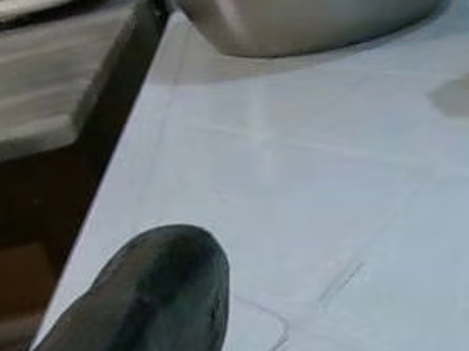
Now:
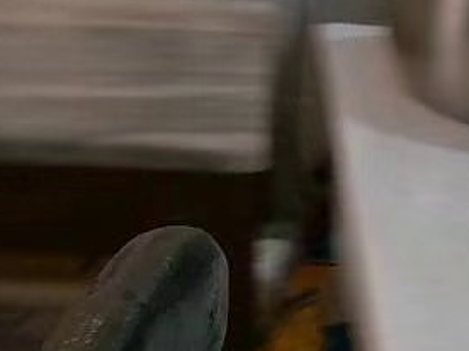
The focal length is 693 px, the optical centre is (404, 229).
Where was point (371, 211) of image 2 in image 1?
[135, 143]
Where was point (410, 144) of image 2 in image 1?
[194, 87]
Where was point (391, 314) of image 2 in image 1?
[112, 205]
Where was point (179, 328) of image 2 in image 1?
on the gripper
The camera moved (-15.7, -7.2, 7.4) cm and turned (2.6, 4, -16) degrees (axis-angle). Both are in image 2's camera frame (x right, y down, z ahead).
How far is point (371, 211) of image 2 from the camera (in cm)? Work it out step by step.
Match in image 1: (135, 143)
Lens distortion: small
With the camera's turn undone = (135, 143) rotated by (-2.6, -4, 16) degrees = (111, 93)
Shift in x = 111 - 371 = -260 px
Pixels from centre = 111 - 404 = -293 px
Depth = (focal length × move right - pixels from centre × move ahead) / shift = (693 × (-15.7) - (-293) × 7.4) / (-260) = (-10880.1 - (-2168.2)) / (-260) = -8711.9 / (-260) = 33.5 cm
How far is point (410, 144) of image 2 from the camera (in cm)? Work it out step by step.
Match in image 1: (194, 87)
Lens distortion: small
With the camera's turn undone = (194, 87) rotated by (-2.6, -4, 16) degrees = (187, 57)
Shift in x = 187 - 410 = -223 px
Pixels from centre = 187 - 404 = -217 px
Depth = (focal length × move right - pixels from centre × move ahead) / shift = (693 × (-15.7) - (-217) × 7.4) / (-223) = (-10880.1 - (-1605.8)) / (-223) = -9274.3 / (-223) = 41.6 cm
